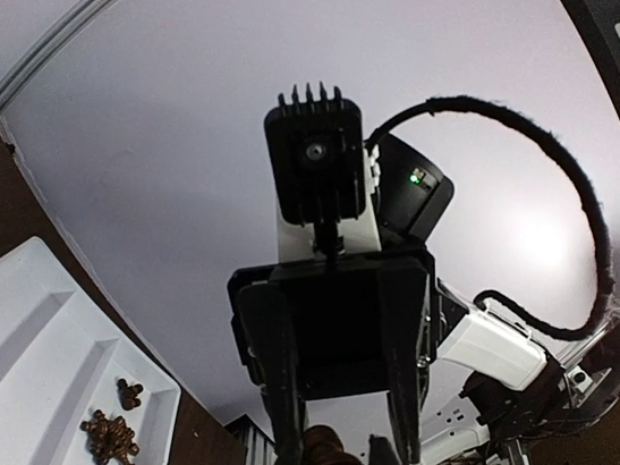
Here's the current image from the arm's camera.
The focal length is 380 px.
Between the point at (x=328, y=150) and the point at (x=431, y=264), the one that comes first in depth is the point at (x=328, y=150).
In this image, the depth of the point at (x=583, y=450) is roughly 73.1 inches.
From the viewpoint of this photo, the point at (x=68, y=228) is 21.5 inches away.
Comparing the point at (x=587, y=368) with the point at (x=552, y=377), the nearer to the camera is the point at (x=552, y=377).
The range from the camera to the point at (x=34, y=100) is 20.0 inches.
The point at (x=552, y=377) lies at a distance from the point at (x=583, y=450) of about 101.6 inches.
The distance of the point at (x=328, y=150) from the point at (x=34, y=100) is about 24.7 inches.
